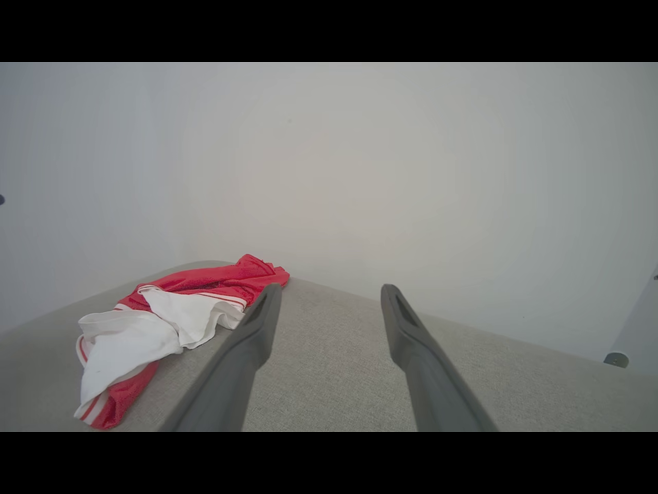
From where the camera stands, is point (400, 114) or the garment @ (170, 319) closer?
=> the garment @ (170, 319)
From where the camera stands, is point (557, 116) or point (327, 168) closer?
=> point (557, 116)
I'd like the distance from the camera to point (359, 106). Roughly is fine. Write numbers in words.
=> fifty-three centimetres
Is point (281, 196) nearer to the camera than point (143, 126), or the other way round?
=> point (281, 196)
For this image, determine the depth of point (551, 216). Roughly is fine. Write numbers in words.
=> forty-five centimetres
